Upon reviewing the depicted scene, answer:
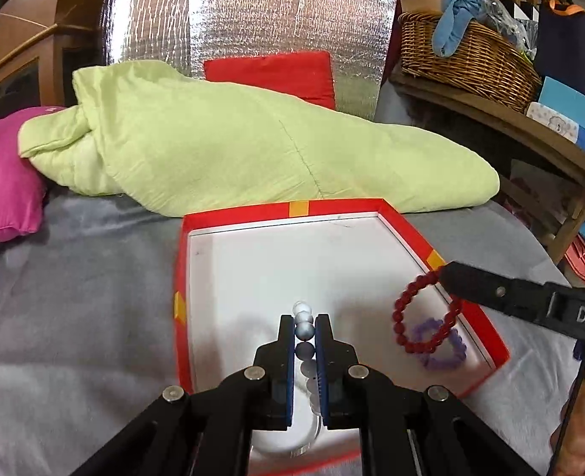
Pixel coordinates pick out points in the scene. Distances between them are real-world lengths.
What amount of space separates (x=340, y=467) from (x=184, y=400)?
0.14m

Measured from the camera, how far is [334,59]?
0.74 meters

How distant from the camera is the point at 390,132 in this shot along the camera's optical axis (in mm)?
399

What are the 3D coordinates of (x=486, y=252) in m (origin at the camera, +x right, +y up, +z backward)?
(0.308, -0.018, -0.331)

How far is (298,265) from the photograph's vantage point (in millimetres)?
268

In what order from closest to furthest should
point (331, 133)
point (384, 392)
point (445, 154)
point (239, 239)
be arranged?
1. point (384, 392)
2. point (239, 239)
3. point (331, 133)
4. point (445, 154)

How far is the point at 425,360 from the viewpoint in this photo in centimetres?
18.1

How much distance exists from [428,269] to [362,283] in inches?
3.49

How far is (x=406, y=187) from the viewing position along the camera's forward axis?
14.28 inches

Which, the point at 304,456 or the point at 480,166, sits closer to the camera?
the point at 304,456

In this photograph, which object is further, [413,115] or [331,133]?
[413,115]

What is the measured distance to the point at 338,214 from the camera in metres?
0.34

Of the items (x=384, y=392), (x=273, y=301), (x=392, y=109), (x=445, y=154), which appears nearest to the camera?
(x=384, y=392)

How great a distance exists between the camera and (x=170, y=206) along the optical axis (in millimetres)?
307

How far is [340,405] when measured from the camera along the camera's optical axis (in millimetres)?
66

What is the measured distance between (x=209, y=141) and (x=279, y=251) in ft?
0.51

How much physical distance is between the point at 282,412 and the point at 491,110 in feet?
2.42

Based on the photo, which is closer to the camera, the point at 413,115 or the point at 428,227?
the point at 428,227

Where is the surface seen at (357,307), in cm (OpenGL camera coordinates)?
(6.0, -6.4, -22.9)

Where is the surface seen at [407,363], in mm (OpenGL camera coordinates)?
(96, -103, -184)

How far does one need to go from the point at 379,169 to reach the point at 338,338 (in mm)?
254

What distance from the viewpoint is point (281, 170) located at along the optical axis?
0.33 m

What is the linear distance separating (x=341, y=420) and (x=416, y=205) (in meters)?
0.38
